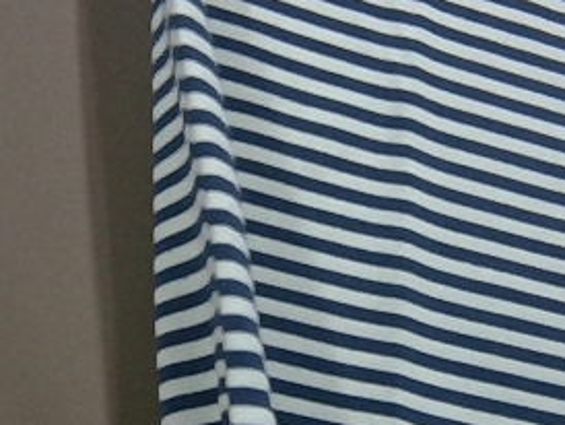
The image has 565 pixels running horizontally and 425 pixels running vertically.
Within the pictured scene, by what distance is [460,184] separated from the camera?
22.1 cm

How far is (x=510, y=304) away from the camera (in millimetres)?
217

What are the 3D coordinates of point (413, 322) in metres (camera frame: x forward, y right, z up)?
(0.207, 0.028, -0.024)

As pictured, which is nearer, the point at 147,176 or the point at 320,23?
the point at 147,176

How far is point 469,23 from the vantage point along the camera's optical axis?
234 mm

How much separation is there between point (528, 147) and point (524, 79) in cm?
1.7

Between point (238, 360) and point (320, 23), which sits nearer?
point (238, 360)

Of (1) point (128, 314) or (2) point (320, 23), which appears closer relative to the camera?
(1) point (128, 314)

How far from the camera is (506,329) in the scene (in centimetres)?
21.5

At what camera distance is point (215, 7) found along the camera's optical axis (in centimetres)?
21.5

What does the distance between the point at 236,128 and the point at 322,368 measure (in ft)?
0.178

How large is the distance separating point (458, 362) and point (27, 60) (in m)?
0.111

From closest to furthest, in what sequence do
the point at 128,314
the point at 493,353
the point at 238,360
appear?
the point at 238,360, the point at 128,314, the point at 493,353

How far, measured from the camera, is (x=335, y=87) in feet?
0.715

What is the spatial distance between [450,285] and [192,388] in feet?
0.219

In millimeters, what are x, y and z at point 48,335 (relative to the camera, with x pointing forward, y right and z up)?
(186, -46, -24)

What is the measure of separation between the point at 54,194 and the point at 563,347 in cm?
11.8

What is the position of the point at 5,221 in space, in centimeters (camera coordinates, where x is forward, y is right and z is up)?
(19.0, -5.5, -0.2)

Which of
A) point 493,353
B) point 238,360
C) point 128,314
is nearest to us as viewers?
point 238,360

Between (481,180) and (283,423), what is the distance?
74 mm

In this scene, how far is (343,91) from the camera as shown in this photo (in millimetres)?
218

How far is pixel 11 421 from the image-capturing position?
180 mm

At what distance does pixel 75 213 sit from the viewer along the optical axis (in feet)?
0.637
